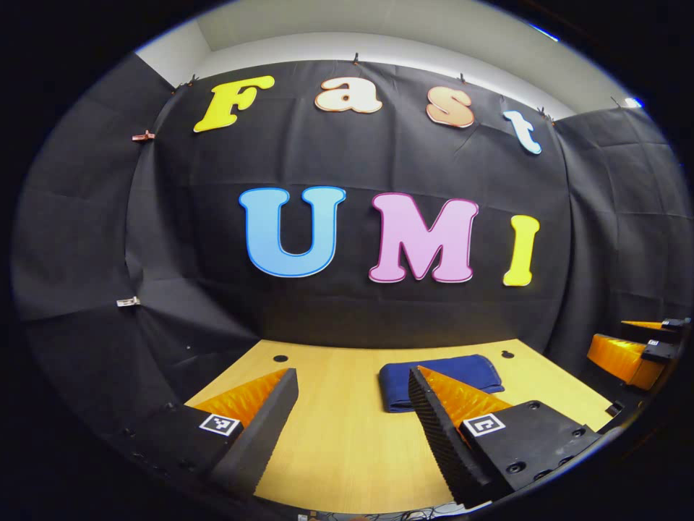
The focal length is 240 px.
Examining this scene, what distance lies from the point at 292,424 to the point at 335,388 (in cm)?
18.8

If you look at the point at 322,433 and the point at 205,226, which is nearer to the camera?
the point at 322,433

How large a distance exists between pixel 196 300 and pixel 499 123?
1.429m

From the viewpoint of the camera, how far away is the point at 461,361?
1.876 ft

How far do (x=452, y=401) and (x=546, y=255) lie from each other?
94.4 cm

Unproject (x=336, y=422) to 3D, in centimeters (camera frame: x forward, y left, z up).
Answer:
(40.2, 2.8, -41.4)

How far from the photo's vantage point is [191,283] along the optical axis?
0.687 metres

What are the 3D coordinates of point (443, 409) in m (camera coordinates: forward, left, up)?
(0.082, -0.045, -0.081)

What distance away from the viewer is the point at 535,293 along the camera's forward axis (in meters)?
0.690

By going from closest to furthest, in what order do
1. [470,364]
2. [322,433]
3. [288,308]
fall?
[322,433] < [470,364] < [288,308]

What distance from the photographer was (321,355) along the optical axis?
2.417 feet

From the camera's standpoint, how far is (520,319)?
711 mm

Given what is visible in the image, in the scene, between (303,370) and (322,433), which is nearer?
(322,433)

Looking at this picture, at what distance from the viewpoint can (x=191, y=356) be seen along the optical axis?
2.119ft

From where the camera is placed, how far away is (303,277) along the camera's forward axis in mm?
685

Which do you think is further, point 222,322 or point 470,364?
point 222,322

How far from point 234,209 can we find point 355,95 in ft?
1.950

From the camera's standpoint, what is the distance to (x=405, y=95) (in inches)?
24.03

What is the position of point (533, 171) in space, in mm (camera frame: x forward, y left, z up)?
(651, -765, 427)

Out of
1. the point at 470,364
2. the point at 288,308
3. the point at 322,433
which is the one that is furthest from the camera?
the point at 288,308

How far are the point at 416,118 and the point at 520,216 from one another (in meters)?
0.537

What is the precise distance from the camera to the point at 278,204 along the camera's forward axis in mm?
638

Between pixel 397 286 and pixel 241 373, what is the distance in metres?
0.580
